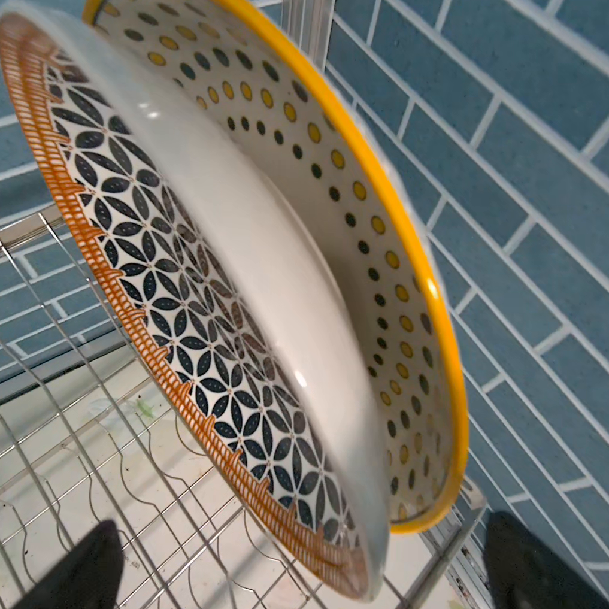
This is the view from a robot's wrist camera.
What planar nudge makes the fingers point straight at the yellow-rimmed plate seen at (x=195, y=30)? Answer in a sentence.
The horizontal and vertical correction to target the yellow-rimmed plate seen at (x=195, y=30) is 27 mm left and 100 mm up.
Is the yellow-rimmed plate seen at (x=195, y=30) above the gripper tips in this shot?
Yes.
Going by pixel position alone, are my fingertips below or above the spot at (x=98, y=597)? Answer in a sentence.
In the frame, the fingertips are above the spot at (x=98, y=597).
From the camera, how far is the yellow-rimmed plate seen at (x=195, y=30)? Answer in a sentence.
The camera is separated from the yellow-rimmed plate seen at (x=195, y=30) by 106 mm.
